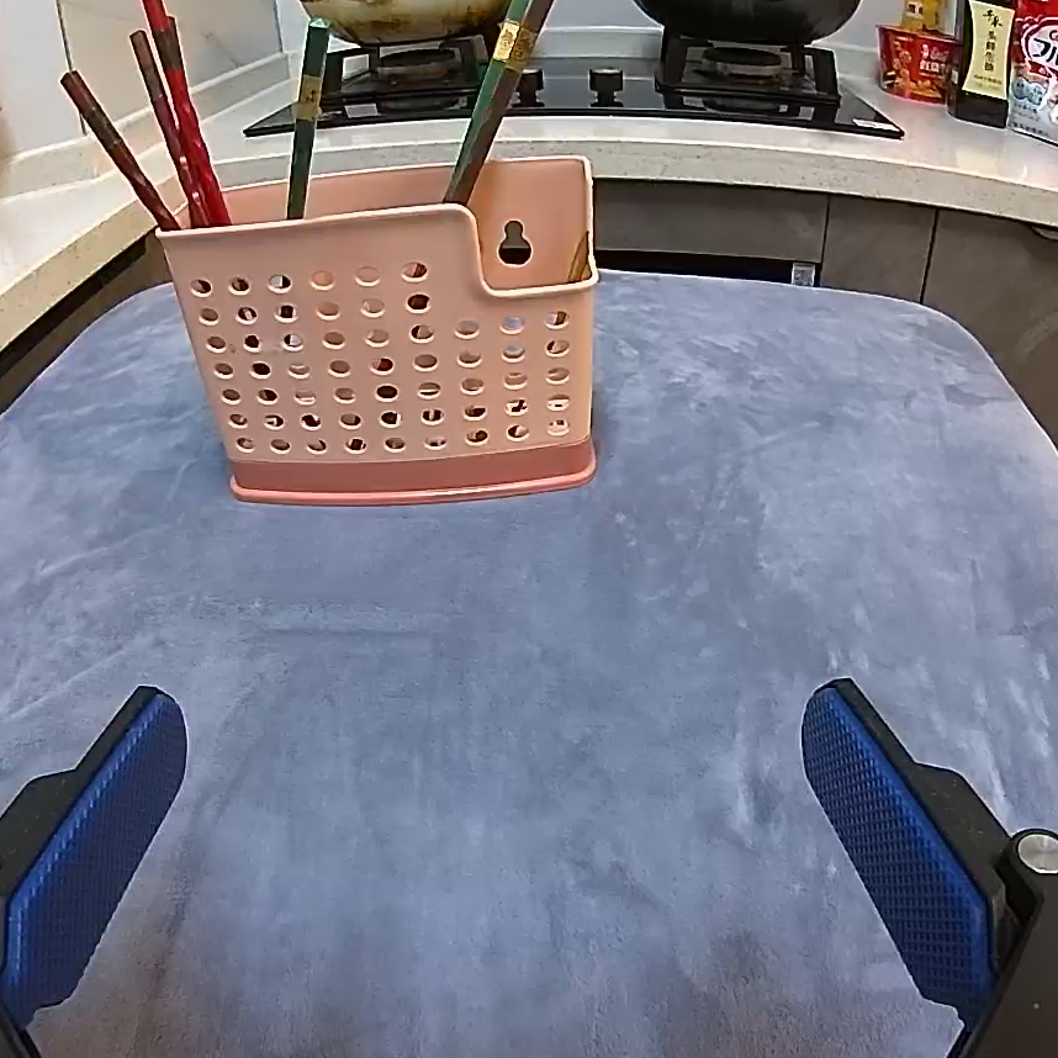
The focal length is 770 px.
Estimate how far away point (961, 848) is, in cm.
7.0
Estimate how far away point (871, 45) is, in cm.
100.8
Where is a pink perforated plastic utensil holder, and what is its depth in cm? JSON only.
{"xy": [397, 345], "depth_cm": 32.0}
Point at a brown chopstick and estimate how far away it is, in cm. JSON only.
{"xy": [95, 117], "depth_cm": 25.9}
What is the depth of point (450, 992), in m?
0.195
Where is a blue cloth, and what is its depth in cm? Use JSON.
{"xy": [500, 936], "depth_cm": 20.9}
